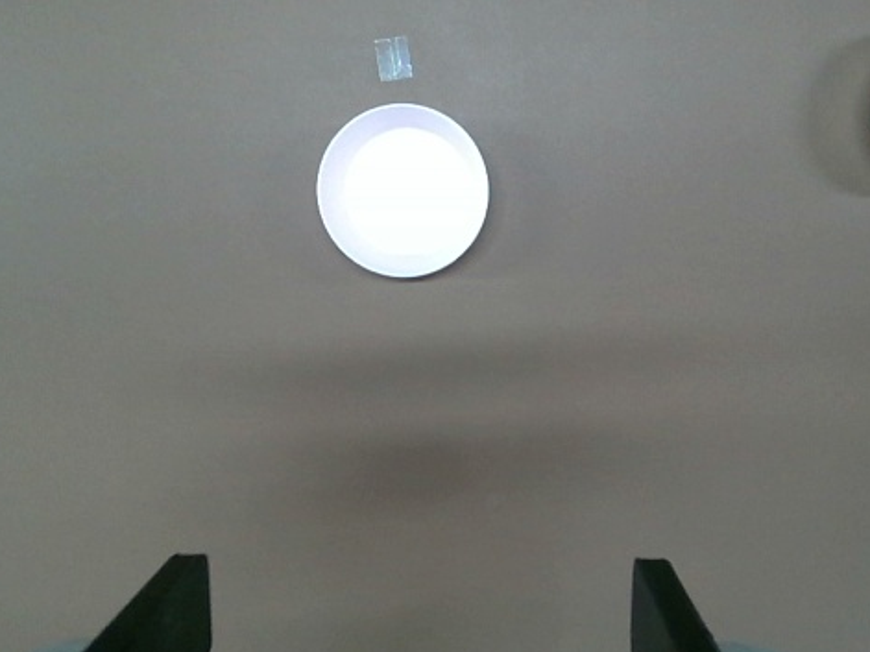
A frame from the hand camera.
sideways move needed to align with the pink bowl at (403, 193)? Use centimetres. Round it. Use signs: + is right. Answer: -4
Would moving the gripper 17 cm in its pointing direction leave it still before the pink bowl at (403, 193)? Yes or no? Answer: yes
